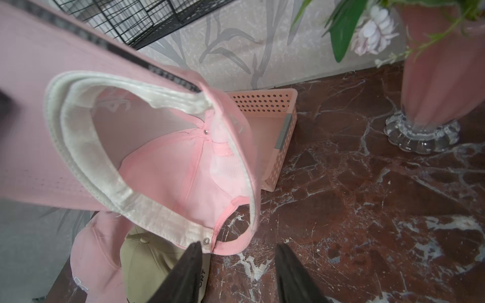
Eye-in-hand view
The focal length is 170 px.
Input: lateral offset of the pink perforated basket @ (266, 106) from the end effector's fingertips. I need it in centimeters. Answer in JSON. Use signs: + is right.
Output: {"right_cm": 7.5}
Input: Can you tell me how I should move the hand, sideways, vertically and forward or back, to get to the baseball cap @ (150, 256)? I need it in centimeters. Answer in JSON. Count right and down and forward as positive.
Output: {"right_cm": -15.2, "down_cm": 19.5, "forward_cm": 12.7}
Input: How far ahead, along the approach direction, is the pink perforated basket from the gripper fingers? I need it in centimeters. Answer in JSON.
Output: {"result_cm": 38.8}
